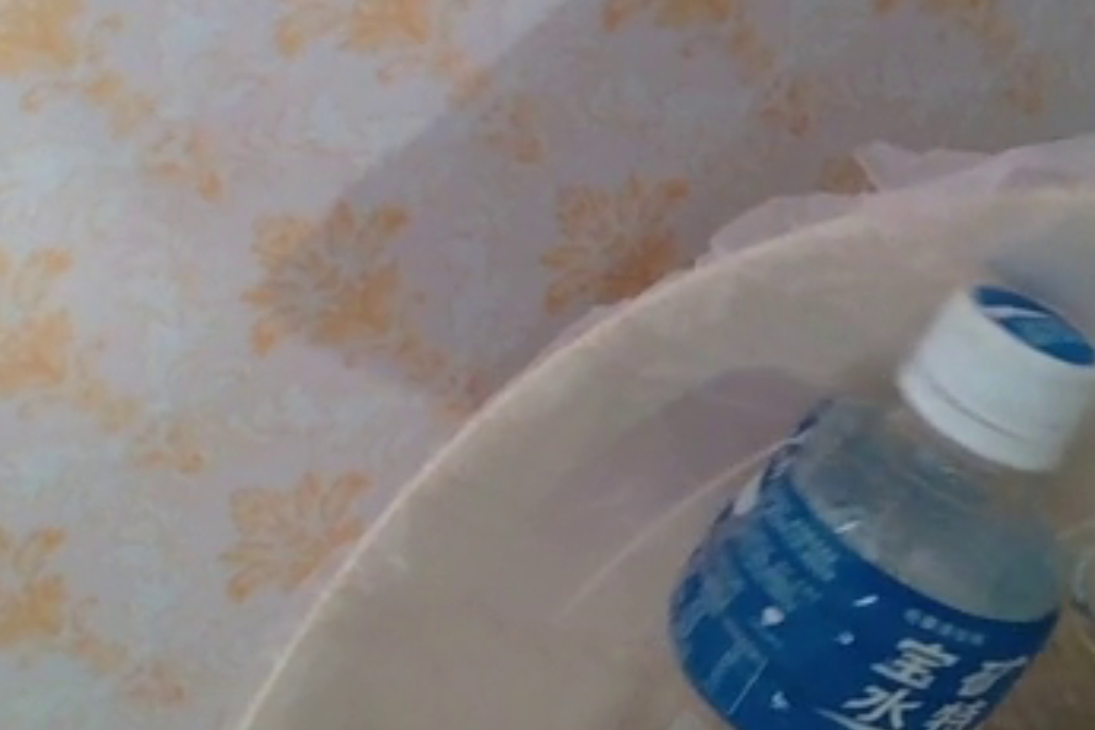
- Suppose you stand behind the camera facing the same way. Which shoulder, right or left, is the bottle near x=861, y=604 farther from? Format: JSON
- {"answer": "left"}
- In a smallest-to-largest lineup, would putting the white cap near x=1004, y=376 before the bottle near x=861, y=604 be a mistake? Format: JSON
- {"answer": "no"}
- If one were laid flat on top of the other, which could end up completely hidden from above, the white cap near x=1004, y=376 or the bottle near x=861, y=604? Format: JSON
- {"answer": "the white cap"}
